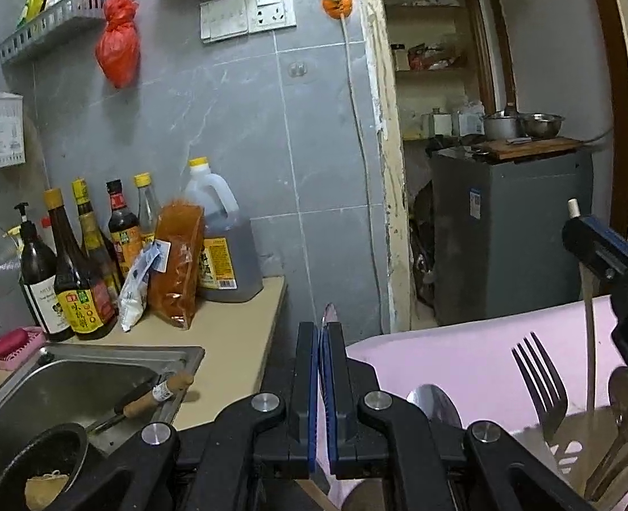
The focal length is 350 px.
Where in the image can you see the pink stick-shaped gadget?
I can't answer that: there isn't a pink stick-shaped gadget in the photo.

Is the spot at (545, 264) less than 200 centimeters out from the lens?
Yes.

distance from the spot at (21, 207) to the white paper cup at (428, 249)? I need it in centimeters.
There isn't a white paper cup in this view.

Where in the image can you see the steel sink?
(57, 388)

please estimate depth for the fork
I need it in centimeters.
Its depth is about 15.1 centimeters.

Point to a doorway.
(487, 120)

